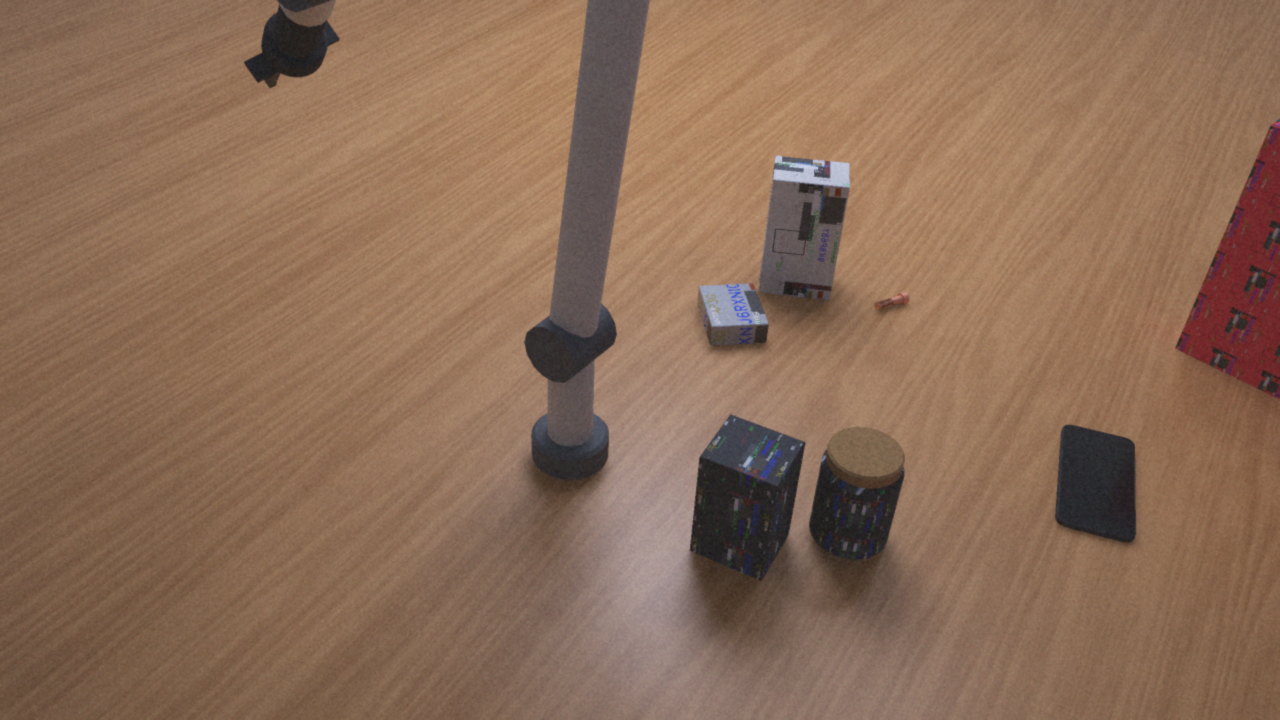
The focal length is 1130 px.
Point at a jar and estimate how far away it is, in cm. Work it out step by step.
Location: (857, 492)
Edge pixels: (840, 556), (872, 428)
Span in the image = √((872 − 840)² + (556 − 428)²) = 132 px
True span ≈ 12.6 cm
Distance = focal length × true span / span in the image = 1130 × 12.6 / 132 = 107.9 cm
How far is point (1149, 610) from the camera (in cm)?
105.5
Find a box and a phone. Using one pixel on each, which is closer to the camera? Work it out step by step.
Box: at (732, 314), depth ≈ 134.6 cm
Phone: at (1096, 483), depth ≈ 117.5 cm
Comparison: 117.5 < 134.6
Closer: phone
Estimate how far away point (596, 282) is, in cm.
102.0
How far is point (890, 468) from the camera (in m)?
1.029
